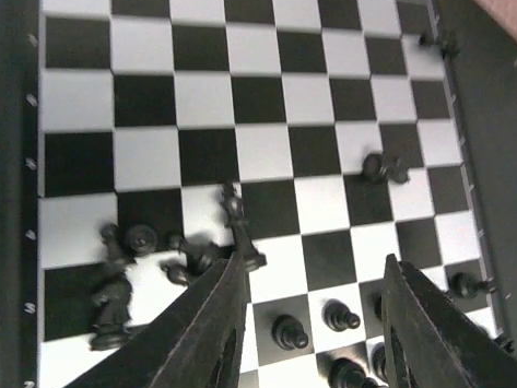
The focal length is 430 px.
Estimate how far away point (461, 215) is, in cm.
28.8
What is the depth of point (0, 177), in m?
0.207
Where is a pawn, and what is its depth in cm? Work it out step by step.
Pixel: (339, 318)
Edges: (326, 306), (351, 328)
Size in pixels = √((351 − 326)² + (328 − 306)²) = 33 px
Real size ≈ 1.8 cm
Depth = focal length × real size ÷ size in pixels = 430 × 1.8 ÷ 33 = 23.5 cm
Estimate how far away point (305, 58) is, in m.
0.271
